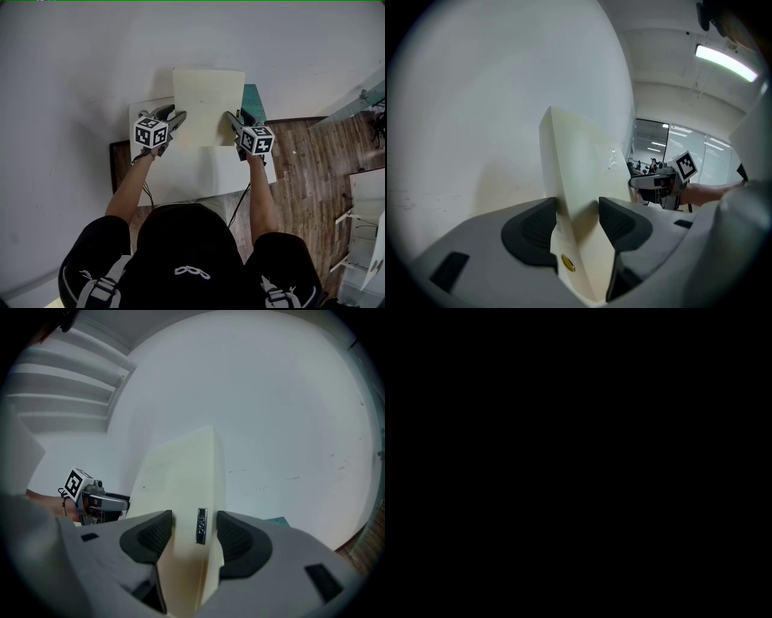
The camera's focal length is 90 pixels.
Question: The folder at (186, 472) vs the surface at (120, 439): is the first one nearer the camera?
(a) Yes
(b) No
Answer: (a)

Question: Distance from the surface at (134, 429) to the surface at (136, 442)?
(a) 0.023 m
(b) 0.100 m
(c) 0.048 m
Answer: (b)

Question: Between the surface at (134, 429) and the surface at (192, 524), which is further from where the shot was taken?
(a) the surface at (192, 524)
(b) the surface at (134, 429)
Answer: (b)

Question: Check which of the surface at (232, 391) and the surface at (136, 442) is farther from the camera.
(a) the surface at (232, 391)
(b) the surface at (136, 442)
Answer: (b)

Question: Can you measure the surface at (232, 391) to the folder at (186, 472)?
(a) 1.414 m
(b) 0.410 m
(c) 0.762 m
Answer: (b)

